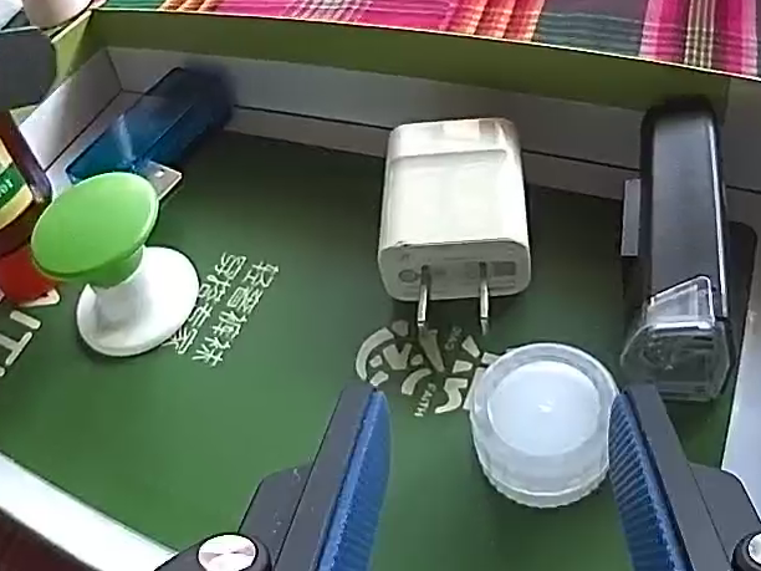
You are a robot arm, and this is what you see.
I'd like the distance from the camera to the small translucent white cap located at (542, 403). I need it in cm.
13.5 cm

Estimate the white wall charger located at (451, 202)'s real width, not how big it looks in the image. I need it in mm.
32 mm

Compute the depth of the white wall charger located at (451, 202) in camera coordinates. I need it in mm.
168 mm

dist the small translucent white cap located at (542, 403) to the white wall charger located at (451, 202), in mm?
53 mm

